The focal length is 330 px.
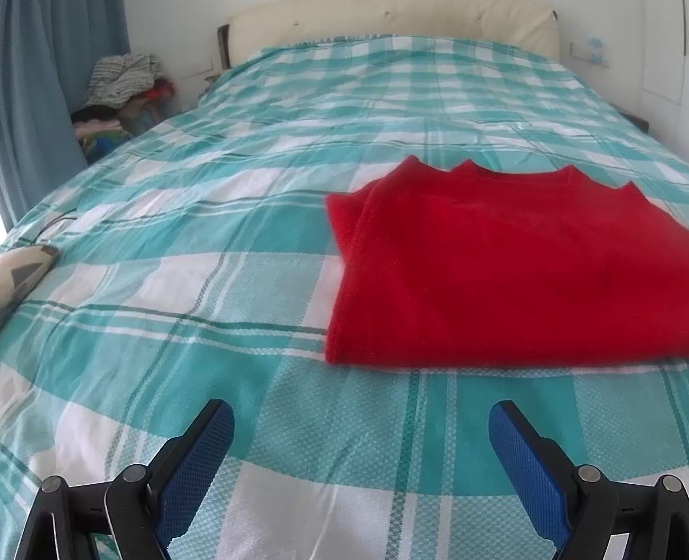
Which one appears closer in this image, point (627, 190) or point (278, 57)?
point (627, 190)

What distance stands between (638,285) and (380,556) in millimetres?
252

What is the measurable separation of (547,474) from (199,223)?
0.362 m

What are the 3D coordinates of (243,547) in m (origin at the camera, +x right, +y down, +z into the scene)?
(-0.046, 0.114, 0.106)

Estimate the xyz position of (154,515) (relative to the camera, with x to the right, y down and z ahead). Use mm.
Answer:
(-46, 54, 54)

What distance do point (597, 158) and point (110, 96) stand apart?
87.82 inches

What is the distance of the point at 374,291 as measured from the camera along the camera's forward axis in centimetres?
21.8

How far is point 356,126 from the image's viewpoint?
1.893ft

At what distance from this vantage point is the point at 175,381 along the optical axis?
184mm

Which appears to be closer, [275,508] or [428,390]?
[275,508]

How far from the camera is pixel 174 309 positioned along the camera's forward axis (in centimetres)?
23.8

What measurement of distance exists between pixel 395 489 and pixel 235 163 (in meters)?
0.480

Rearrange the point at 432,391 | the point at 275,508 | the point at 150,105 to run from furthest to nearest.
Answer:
the point at 150,105 > the point at 432,391 > the point at 275,508

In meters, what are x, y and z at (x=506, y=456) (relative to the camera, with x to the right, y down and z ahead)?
(0.052, 0.056, 0.088)

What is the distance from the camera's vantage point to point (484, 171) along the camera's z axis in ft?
1.087

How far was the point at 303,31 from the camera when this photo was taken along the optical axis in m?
1.257

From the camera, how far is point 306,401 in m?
0.167

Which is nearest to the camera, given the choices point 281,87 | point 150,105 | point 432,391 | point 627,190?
point 432,391

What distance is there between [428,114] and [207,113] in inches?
34.44

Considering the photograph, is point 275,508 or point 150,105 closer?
point 275,508

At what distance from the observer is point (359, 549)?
105mm

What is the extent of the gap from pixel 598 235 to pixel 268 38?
1.702 meters

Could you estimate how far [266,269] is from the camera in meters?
0.261
